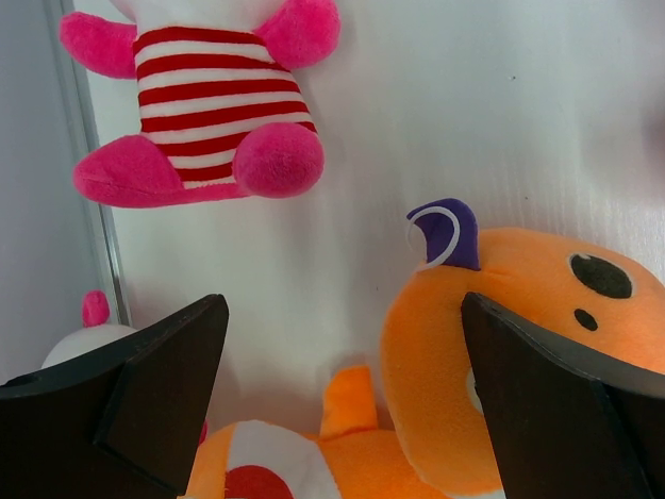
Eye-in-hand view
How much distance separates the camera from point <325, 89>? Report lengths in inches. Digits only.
9.2

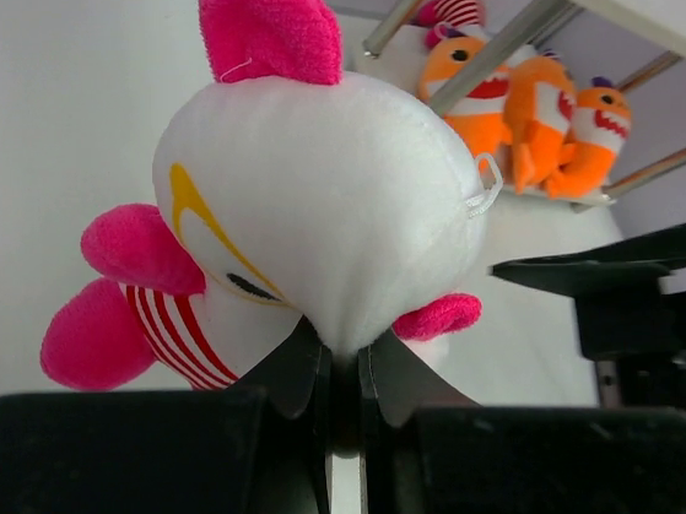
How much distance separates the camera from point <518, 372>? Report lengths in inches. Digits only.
26.3

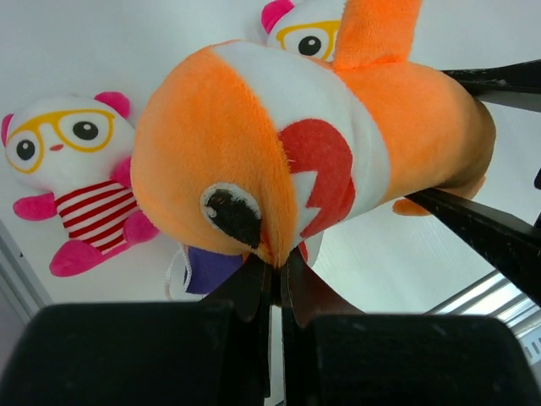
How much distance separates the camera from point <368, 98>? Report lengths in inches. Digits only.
4.7

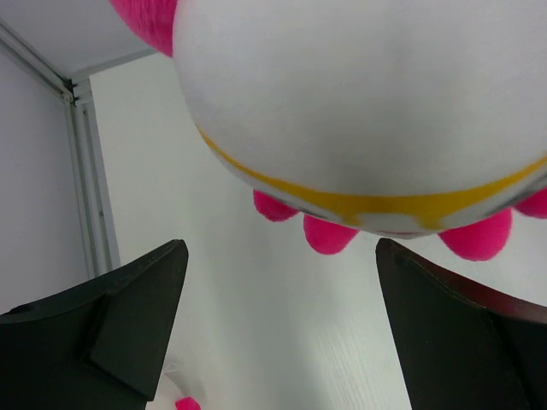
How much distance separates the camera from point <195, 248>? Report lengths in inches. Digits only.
19.1

